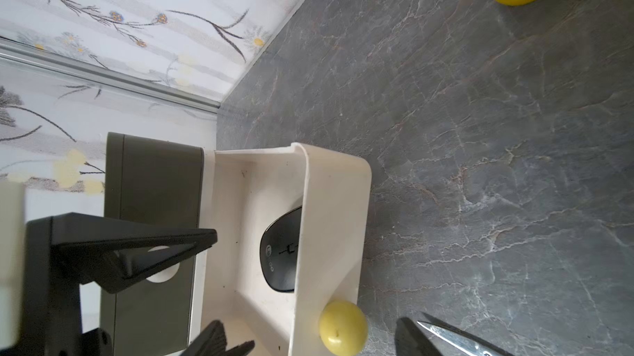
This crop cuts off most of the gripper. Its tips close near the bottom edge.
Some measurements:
Question: Work out how far the gripper fingertips are from the yellow knob at <343, 333>.
Answer: 4.2 centimeters

